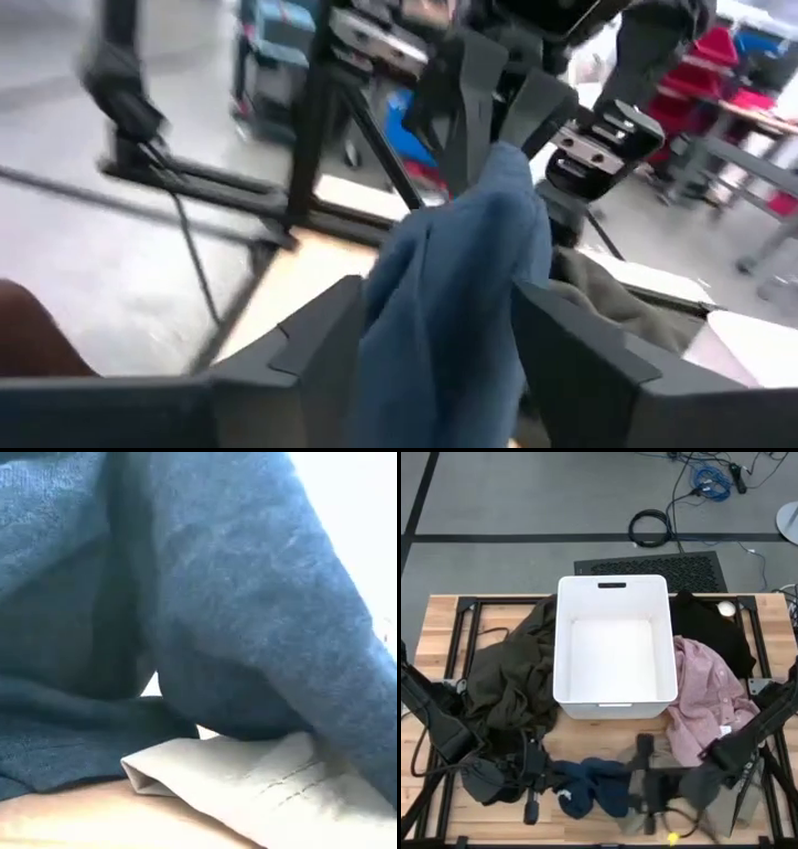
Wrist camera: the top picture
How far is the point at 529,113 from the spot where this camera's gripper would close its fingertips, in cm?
11.6

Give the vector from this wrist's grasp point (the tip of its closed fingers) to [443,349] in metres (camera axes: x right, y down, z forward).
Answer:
(0.001, 0.015, 0.002)

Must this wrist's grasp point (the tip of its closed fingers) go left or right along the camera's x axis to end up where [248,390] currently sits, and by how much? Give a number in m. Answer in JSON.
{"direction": "left", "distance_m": 0.027}

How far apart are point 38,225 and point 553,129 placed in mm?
1903

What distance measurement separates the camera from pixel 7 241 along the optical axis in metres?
1.37

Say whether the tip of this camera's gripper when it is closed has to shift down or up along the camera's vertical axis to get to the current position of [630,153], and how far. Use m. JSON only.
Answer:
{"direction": "up", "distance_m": 0.060}

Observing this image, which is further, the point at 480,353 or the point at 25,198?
the point at 25,198

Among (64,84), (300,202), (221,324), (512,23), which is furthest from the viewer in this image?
(64,84)

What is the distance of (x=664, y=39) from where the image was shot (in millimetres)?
451

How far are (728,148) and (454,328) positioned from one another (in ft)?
14.28

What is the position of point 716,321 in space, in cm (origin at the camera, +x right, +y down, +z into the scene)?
(19.2, 5.8, 24.4)

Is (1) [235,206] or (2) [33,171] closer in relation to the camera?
(1) [235,206]

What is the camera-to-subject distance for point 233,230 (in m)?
1.76

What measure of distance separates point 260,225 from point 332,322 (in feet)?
1.74

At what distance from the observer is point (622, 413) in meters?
0.06

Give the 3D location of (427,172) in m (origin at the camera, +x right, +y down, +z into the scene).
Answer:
(0.135, -0.295, 2.175)

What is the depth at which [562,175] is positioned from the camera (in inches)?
10.19

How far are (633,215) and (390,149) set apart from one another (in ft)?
11.11

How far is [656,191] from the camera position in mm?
4092

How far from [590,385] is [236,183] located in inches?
24.92

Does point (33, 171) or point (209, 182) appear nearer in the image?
point (209, 182)

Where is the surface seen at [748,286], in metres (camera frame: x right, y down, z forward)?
(2.410, 0.407, 2.780)

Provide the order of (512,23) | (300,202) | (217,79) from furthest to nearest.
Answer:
1. (217,79)
2. (300,202)
3. (512,23)

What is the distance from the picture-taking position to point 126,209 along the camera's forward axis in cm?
168.9

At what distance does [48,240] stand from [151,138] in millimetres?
1276

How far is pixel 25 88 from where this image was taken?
238.0cm

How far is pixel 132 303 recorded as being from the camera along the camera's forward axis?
1.29 metres
